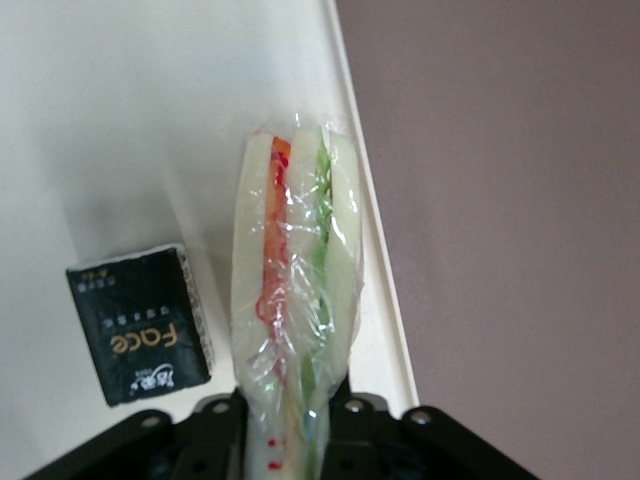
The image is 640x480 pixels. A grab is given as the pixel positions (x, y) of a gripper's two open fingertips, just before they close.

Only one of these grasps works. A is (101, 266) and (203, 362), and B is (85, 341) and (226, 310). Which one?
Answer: B

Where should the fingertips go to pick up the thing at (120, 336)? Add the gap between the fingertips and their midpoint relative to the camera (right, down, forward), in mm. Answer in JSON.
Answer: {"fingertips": [[87, 357], [214, 256]], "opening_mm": 89, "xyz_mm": [-95, 36, 210]}

